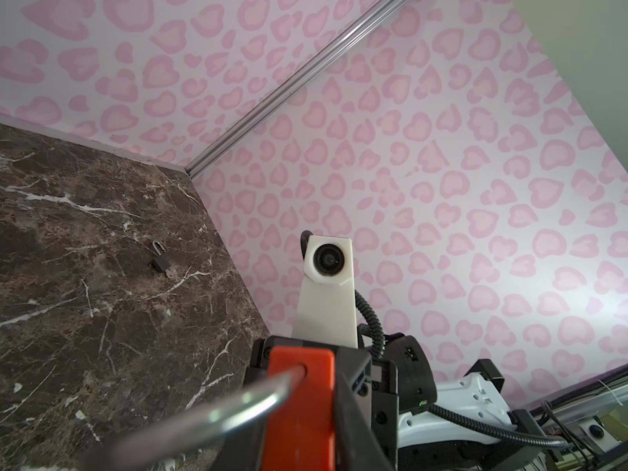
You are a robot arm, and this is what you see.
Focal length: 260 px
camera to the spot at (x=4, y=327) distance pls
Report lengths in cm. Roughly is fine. 26
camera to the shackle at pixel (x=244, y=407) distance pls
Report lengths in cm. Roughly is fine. 7
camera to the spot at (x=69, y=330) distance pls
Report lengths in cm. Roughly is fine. 31
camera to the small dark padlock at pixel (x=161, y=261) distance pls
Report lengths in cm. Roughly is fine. 50
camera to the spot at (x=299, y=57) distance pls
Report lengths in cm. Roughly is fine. 70
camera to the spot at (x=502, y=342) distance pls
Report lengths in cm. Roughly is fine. 71
